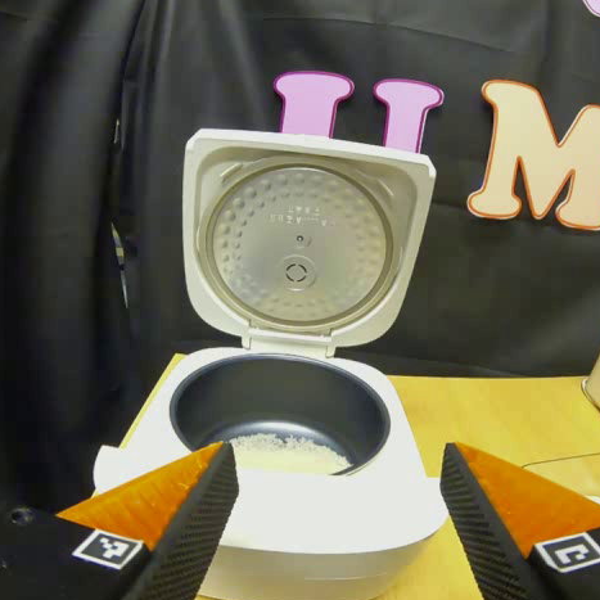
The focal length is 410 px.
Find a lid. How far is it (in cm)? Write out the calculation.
Location: (302, 204)
Edge pixels: (183, 231), (416, 256)
Apparent span = sqrt((416 - 183)^2 + (256 - 231)^2) = 234 px
Actual span ≈ 22.2 cm
Distance = focal length * actual span / apparent span = 410 * 22.2 / 234 = 38.9 cm
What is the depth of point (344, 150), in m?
0.324
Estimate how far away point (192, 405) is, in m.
0.347
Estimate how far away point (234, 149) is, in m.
0.327
